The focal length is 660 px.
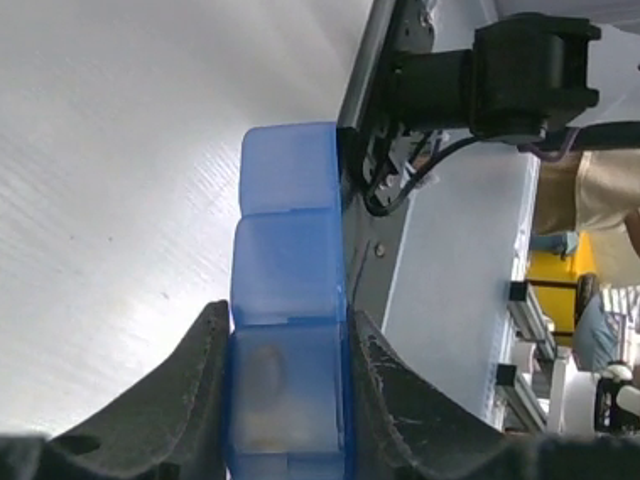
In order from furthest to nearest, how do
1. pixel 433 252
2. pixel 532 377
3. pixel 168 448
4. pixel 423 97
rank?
pixel 532 377 > pixel 433 252 > pixel 423 97 > pixel 168 448

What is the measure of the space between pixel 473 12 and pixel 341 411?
70.9 cm

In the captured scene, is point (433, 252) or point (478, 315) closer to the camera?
point (433, 252)

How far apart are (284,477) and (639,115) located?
0.433 m

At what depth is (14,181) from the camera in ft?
0.819

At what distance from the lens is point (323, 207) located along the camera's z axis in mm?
142

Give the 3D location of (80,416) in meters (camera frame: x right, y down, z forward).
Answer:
(-0.104, 0.076, 0.281)

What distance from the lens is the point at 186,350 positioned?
0.114 m

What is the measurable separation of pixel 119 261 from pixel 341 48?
26.0 centimetres

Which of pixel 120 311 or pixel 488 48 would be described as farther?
pixel 488 48

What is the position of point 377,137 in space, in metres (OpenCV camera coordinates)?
(0.044, -0.079, 0.513)

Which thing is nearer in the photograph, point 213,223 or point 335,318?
point 335,318

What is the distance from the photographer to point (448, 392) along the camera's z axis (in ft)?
2.318

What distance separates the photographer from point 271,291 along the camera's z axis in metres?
0.131

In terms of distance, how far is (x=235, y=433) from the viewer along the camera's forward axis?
117mm

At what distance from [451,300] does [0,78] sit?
549mm

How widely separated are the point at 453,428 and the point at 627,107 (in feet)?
1.449

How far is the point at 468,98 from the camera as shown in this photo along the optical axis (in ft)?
1.634

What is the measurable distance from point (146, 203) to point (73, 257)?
0.050 metres

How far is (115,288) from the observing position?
0.973 feet

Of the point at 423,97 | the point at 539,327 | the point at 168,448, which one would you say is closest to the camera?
the point at 168,448

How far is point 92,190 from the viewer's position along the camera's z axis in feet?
0.929

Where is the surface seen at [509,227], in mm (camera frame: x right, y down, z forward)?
(262, -17, 923)
